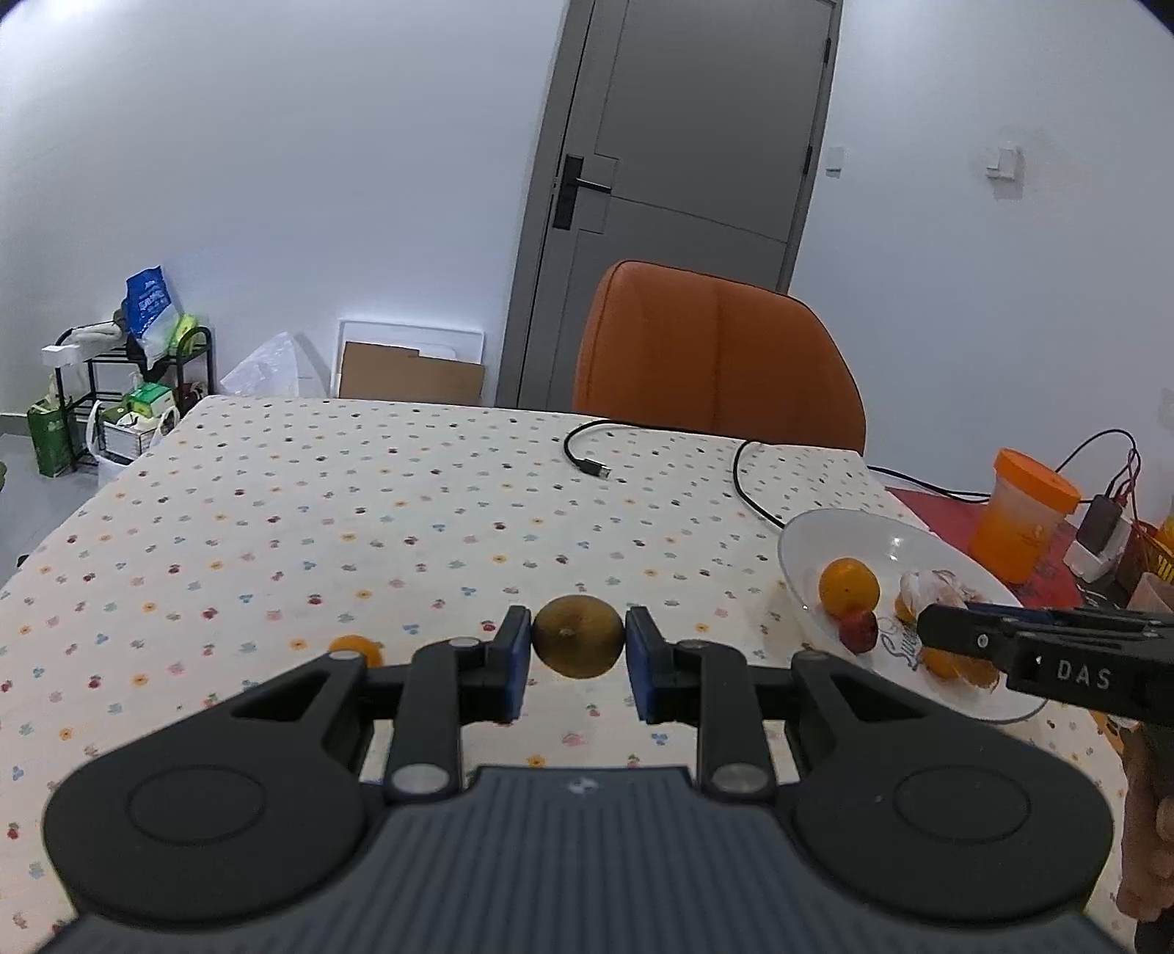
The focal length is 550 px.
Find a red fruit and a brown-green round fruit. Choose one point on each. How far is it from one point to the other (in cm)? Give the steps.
Red fruit: pixel (858, 627), depth ≈ 26.8 cm
Brown-green round fruit: pixel (577, 634), depth ≈ 14.7 cm
Gap across the image ≈ 15.7 cm
Depth gap = 26.8 - 14.7 = 12.1 cm
Straight-line distance = √(gap across the image² + depth gap²) = √(15.7² + 12.1²) = 19.8 cm
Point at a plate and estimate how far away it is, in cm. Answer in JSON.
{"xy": [817, 538], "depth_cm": 34.0}
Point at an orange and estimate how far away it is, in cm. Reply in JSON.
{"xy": [850, 588], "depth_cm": 28.7}
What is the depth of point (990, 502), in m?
0.425
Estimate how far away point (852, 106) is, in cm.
122.7
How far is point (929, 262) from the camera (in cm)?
102.0
